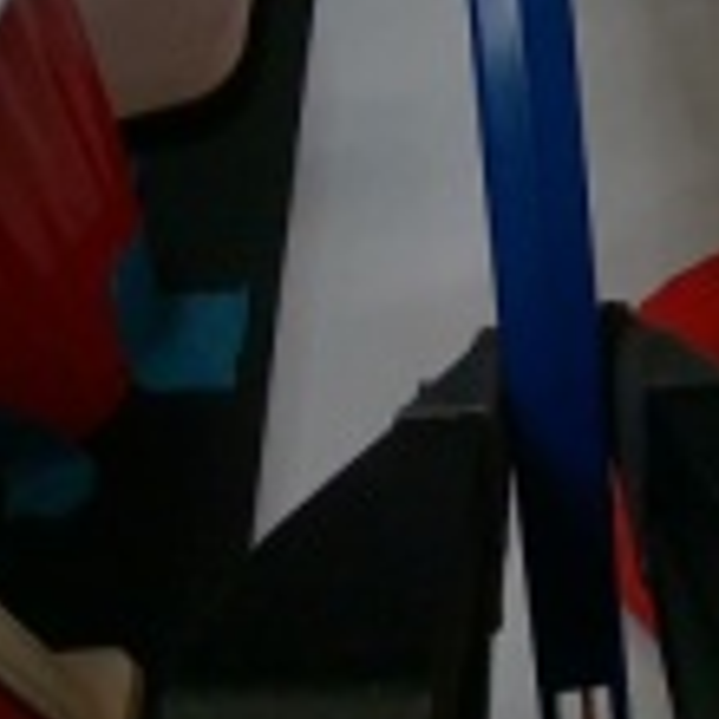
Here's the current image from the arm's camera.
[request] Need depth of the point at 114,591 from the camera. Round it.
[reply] Somewhere near 28 centimeters.
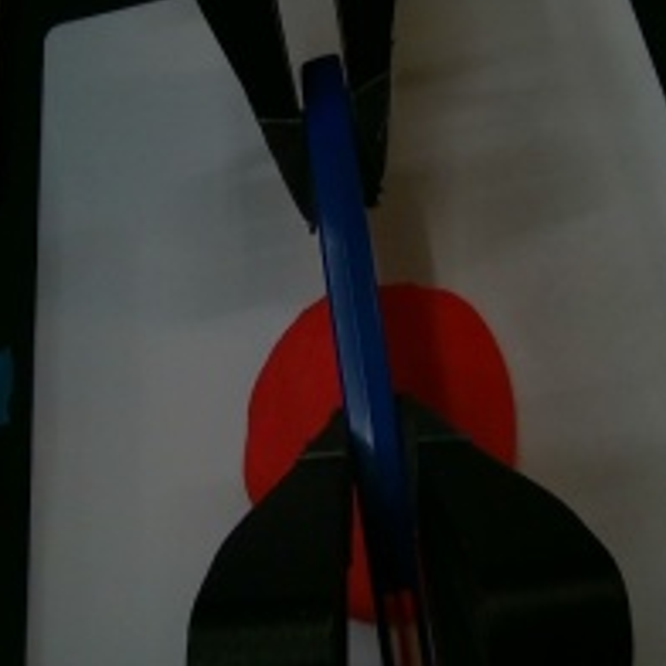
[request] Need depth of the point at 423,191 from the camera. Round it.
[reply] Somewhere near 20 centimeters.
